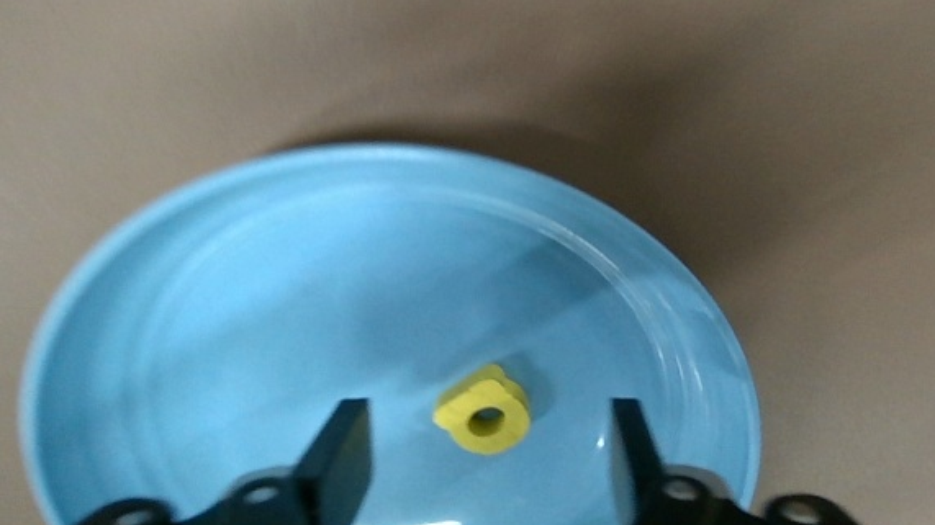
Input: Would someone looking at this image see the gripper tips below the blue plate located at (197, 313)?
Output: Yes.
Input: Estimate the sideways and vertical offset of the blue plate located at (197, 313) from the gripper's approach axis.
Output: 8 centimeters to the left / 3 centimeters up.
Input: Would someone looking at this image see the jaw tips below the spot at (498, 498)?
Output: No.
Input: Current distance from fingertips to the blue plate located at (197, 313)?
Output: About 9 centimeters.
